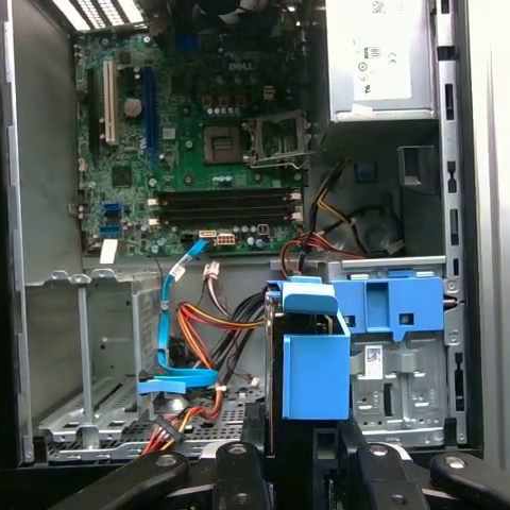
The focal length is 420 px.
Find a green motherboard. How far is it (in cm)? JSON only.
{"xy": [194, 128], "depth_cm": 45.3}
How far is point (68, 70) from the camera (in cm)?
44.4
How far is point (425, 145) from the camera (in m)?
0.35
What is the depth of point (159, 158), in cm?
44.6
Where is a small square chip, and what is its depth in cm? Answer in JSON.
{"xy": [121, 174], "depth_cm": 45.1}
